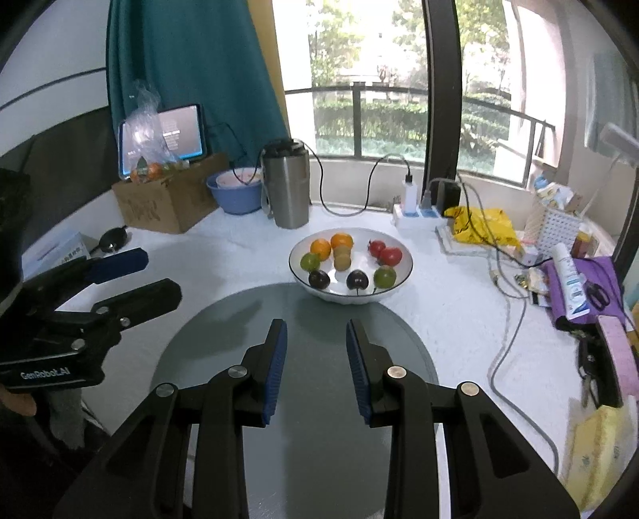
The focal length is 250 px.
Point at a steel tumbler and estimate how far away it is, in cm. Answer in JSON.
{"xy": [286, 186], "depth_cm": 44.0}
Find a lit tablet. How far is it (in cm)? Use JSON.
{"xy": [166, 134], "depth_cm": 49.8}
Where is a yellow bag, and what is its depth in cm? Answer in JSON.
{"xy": [480, 225], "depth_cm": 35.1}
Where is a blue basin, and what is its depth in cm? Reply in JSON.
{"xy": [236, 198], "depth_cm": 51.0}
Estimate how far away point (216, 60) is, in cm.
43.3
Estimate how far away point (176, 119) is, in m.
0.504
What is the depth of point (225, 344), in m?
0.267
